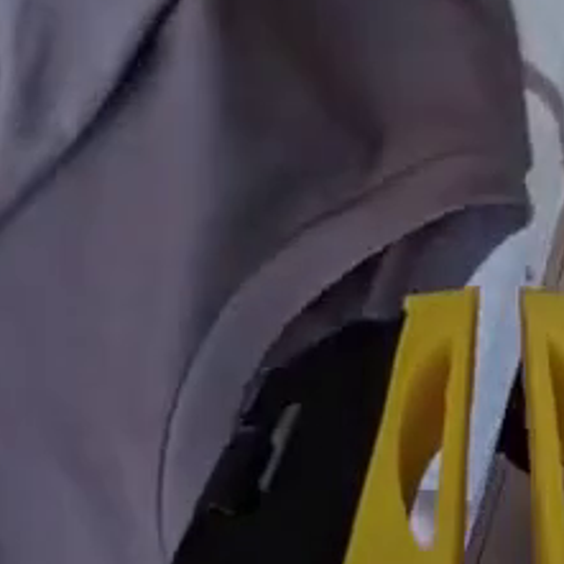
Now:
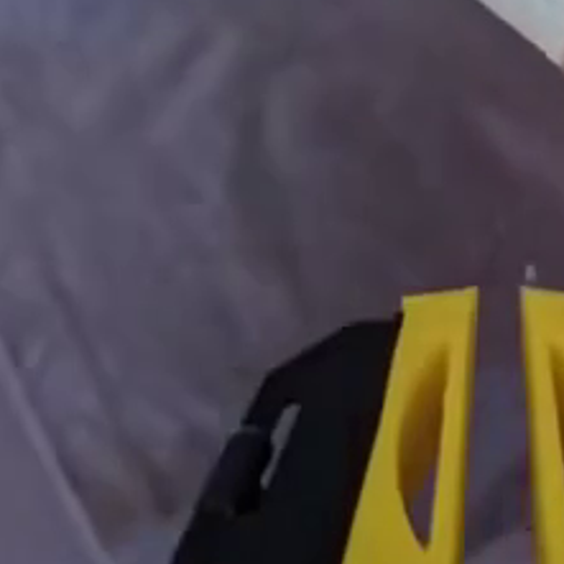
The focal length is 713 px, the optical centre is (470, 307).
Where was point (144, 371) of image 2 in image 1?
out of view
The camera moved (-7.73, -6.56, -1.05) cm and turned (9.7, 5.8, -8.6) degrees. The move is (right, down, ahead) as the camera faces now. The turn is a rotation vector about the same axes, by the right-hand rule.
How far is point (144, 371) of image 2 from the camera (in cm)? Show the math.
Same point in image 1: out of view, so can't triangulate
Estimated depth ≈ 19.8 cm
